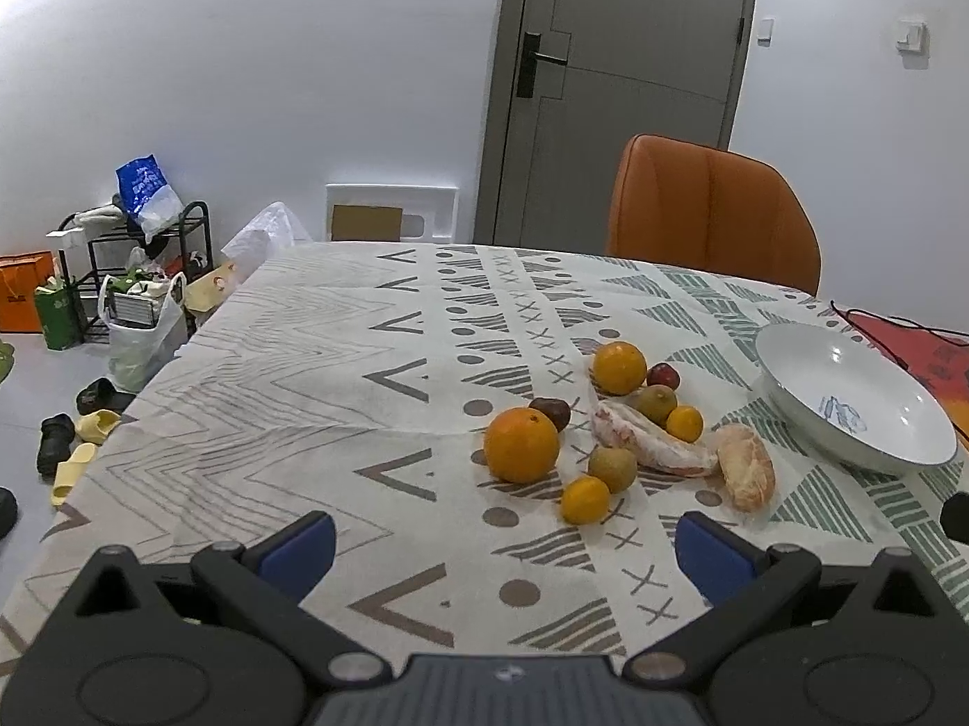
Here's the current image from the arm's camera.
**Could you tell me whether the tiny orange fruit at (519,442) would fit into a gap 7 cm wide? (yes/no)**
Yes

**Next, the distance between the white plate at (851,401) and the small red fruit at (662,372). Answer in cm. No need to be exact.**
21 cm

